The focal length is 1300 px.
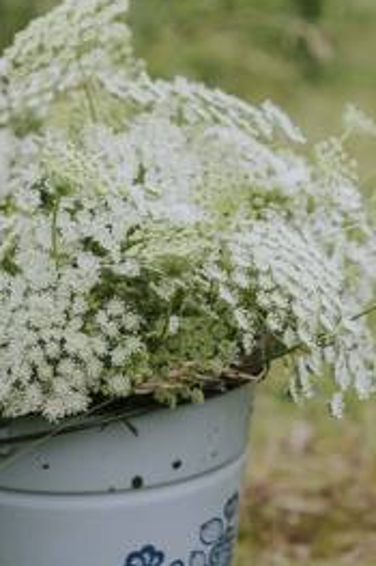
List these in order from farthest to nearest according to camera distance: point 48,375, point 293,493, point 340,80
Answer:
1. point 340,80
2. point 293,493
3. point 48,375

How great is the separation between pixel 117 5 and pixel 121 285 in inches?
14.9

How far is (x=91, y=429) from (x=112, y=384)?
103 mm

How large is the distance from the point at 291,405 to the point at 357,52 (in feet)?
14.9

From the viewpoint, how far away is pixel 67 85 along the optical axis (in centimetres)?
160

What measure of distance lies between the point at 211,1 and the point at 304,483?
2.78 metres

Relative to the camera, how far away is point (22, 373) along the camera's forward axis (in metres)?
1.35

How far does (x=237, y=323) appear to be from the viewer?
1.43 meters

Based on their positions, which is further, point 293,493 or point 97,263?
point 293,493

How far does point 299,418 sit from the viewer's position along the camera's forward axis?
105 inches

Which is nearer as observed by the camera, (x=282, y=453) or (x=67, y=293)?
(x=67, y=293)

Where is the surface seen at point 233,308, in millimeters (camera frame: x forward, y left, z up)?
(1427, -49, -28)

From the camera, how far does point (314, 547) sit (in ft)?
7.30

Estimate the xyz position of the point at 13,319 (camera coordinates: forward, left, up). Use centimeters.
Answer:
(137, 18, -4)

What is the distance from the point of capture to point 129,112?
1.76m

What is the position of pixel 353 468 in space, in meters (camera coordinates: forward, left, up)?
(2.45, -0.31, -0.34)

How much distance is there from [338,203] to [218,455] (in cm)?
34

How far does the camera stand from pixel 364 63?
6626 mm

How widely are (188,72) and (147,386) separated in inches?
115

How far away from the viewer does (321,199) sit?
165 cm

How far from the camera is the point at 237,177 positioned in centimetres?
160

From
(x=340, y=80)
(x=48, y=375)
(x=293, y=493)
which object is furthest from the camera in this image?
(x=340, y=80)

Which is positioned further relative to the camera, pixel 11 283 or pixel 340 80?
pixel 340 80
